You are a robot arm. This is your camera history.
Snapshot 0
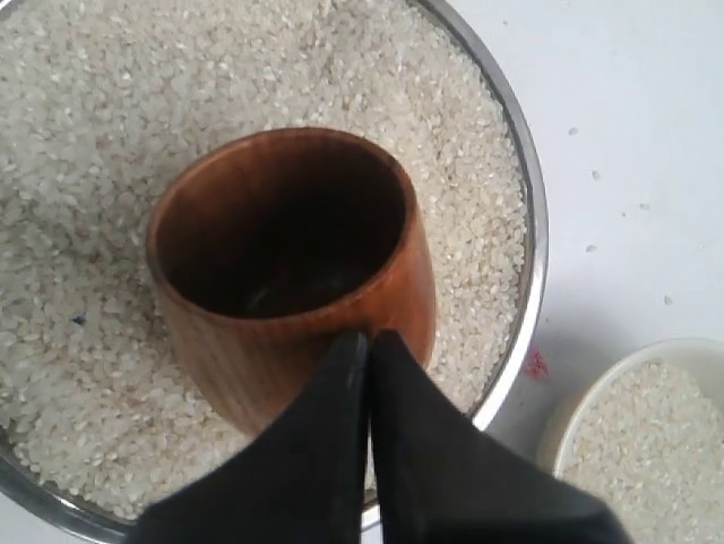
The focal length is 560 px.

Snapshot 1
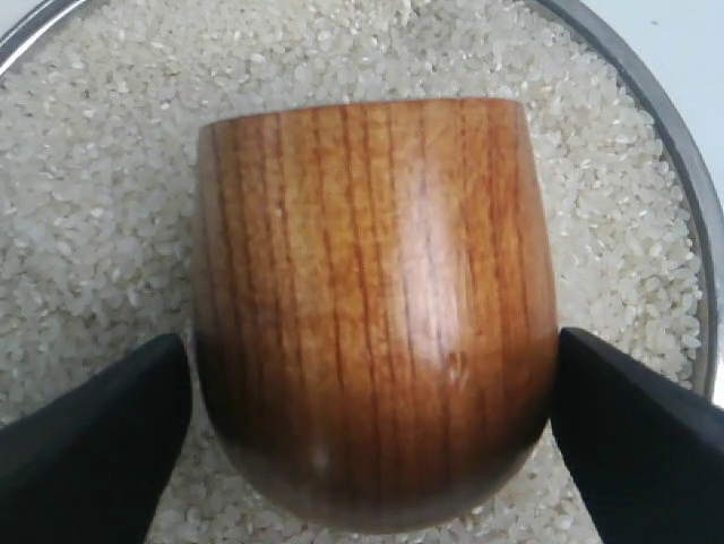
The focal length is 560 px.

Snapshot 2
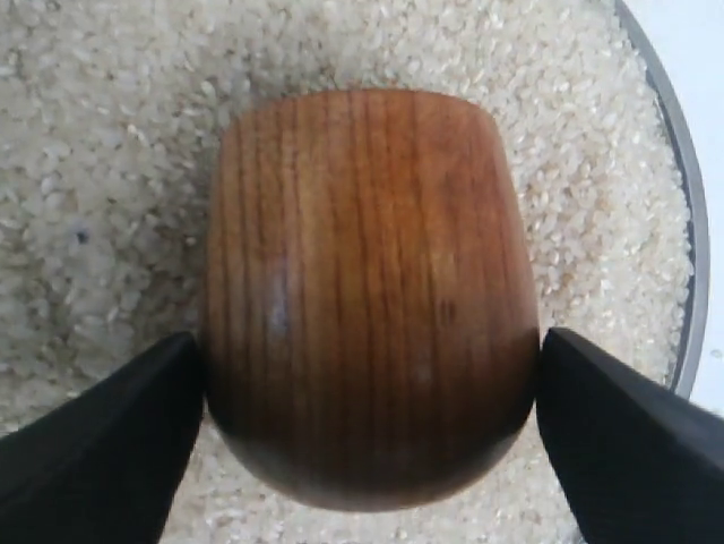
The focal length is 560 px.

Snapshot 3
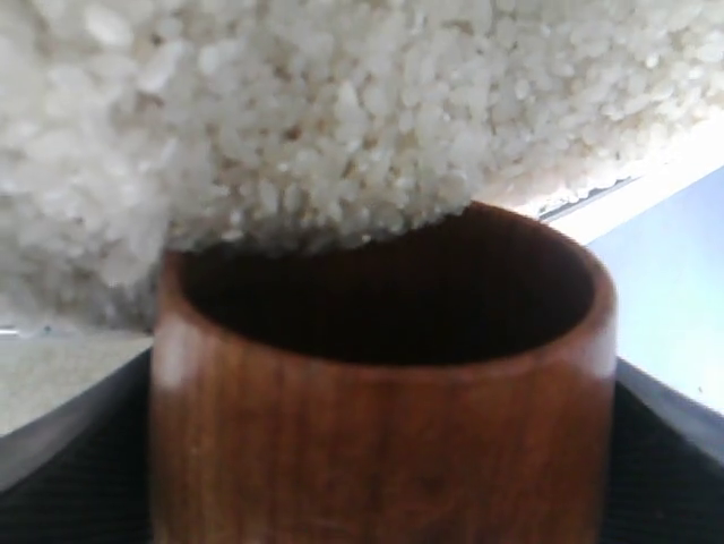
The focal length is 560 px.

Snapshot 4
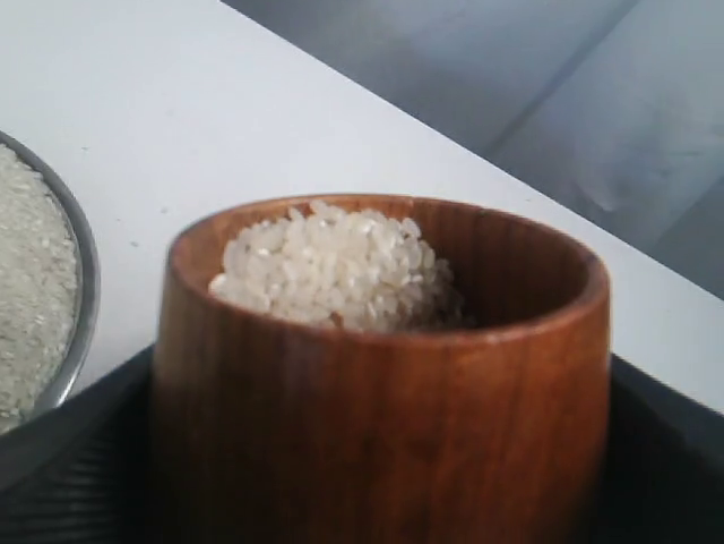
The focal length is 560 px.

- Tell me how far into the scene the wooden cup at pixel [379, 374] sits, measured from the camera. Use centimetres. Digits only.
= 6.3
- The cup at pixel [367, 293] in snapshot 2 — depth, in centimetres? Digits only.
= 9.0
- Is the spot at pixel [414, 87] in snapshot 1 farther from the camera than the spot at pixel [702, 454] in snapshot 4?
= yes
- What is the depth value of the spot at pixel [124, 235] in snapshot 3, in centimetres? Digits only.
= 8.4
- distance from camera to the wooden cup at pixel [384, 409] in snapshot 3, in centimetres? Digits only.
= 6.4
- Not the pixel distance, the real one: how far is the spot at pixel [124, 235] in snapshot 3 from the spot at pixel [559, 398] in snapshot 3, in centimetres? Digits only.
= 6.5
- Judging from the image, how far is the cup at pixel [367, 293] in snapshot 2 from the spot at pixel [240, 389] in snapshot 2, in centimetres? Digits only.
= 2.8
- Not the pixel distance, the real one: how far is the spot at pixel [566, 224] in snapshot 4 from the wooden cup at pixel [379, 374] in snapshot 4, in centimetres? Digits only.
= 39.4
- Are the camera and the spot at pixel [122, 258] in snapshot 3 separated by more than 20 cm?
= no
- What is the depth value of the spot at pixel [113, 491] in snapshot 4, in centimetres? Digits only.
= 8.1
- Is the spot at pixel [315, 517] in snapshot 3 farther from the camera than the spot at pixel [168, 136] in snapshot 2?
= no
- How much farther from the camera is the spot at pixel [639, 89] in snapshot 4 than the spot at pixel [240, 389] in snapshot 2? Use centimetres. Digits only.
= 41.2
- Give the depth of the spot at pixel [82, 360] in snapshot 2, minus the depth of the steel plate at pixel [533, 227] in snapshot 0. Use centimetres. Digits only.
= -10.5
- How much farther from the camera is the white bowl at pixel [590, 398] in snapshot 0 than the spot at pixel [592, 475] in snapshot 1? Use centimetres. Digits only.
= 11.0
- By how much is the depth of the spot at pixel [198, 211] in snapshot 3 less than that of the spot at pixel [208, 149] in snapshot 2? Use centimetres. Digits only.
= 4.9
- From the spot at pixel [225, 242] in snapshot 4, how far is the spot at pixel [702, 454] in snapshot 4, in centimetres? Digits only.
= 8.3
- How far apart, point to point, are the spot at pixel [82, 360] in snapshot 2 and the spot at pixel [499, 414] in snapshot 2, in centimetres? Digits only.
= 9.4
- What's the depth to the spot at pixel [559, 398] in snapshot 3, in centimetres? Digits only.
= 7.1
